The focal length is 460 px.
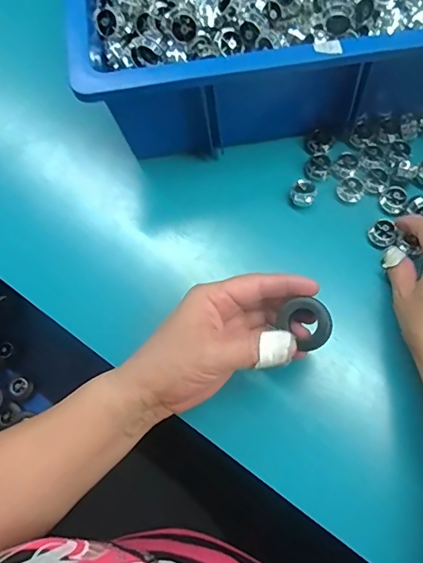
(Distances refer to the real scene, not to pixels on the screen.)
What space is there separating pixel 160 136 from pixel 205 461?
405 mm

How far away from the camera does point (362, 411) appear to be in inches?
13.85

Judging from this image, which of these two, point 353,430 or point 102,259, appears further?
point 102,259

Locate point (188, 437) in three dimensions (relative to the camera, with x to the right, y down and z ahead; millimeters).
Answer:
(-28, 205, 608)

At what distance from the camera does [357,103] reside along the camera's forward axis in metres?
0.403

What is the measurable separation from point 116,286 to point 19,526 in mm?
199

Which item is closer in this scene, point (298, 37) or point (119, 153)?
point (298, 37)

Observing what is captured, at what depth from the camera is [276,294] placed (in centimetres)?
32.5

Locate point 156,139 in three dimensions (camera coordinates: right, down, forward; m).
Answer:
(-0.049, -0.130, 0.438)

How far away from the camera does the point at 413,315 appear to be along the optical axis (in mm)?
326

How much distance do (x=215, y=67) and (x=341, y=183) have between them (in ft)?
0.507

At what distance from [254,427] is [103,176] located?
0.902 feet

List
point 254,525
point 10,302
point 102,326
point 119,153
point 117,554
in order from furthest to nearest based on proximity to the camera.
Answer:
point 10,302 → point 254,525 → point 119,153 → point 102,326 → point 117,554

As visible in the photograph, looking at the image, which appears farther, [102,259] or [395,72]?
[102,259]

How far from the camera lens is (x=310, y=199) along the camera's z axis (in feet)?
1.375

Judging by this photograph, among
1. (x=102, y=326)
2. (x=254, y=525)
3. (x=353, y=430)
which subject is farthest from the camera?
(x=254, y=525)

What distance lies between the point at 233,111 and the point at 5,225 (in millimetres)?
249

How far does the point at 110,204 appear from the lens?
0.449m

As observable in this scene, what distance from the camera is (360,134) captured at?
44.5 centimetres

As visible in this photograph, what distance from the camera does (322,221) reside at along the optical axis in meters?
0.429

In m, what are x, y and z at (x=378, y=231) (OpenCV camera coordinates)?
(0.151, -0.045, 0.402)

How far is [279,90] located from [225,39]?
61 millimetres

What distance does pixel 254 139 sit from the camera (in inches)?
17.75
